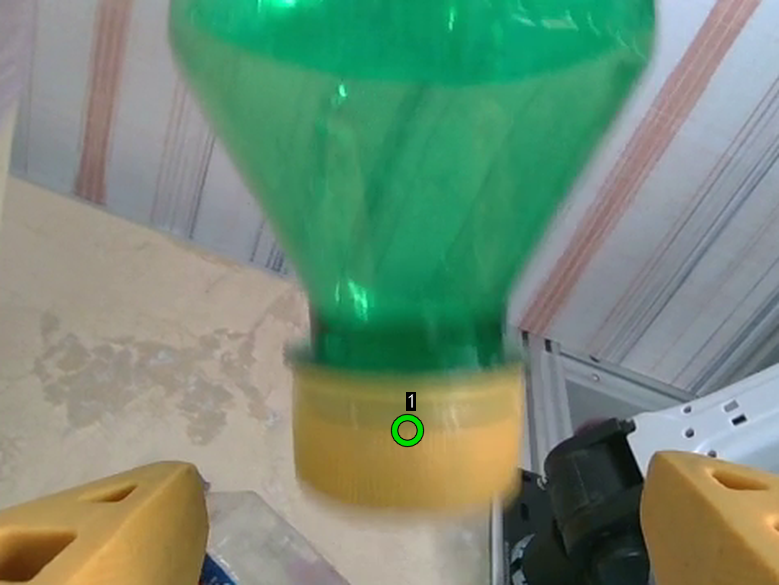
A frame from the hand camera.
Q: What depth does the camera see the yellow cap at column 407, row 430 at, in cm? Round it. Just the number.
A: 8
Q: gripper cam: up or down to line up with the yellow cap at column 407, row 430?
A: up
